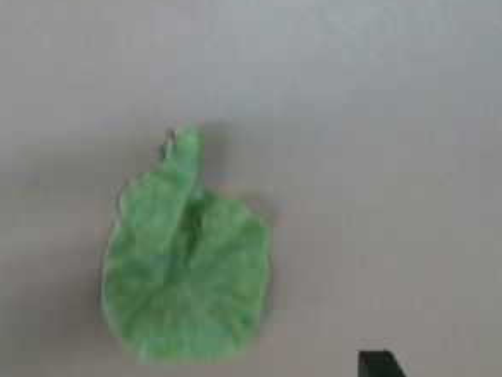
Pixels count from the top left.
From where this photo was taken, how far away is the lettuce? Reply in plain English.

Close to 415mm.

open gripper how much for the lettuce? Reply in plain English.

Just about 99mm.

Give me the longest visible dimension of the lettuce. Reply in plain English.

147mm.

